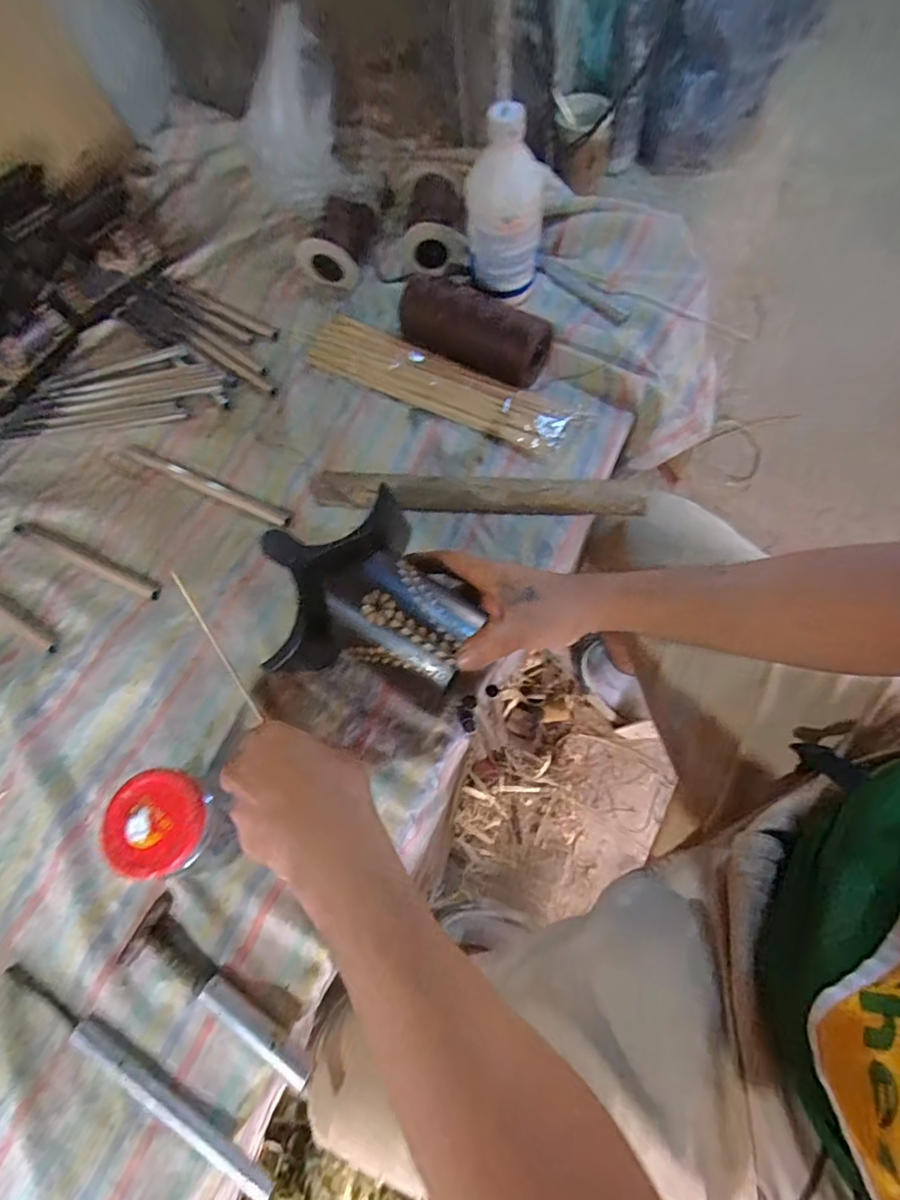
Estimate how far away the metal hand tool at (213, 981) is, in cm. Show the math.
Edges: (127, 940), (309, 1072)
Real size parallel to the image plane ≈ 15.0 cm
Size in pixels = √((309 - 127)² + (1072 - 940)²) = 225 px
Focal length ≈ 540 px
Depth = focal length × real size / size in pixels = 540 × 15.0 / 225 = 36.0 cm
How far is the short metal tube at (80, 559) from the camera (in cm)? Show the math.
Edges: (18, 523), (160, 593)
Real size parallel to the image plane ≈ 15.3 cm
Size in pixels = √((160 - 18)² + (593 - 523)²) = 158 px
Depth = focal length × real size / size in pixels = 540 × 15.3 / 158 = 52.3 cm
